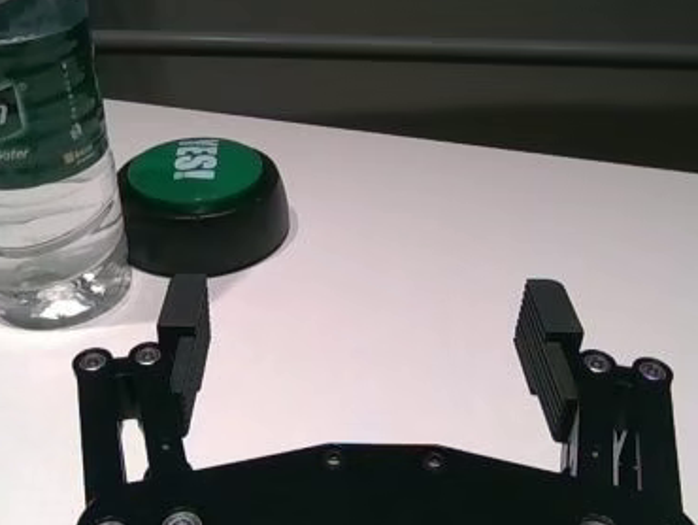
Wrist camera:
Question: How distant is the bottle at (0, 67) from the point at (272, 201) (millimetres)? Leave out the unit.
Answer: 143

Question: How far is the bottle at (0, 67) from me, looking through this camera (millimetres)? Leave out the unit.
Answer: 240

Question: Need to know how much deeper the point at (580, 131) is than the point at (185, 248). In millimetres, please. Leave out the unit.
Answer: 634

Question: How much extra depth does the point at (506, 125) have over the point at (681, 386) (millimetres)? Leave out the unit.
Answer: 692

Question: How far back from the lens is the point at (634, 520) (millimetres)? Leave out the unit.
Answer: 107

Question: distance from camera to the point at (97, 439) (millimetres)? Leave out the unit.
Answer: 126

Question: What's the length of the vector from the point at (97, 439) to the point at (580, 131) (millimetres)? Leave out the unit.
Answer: 929

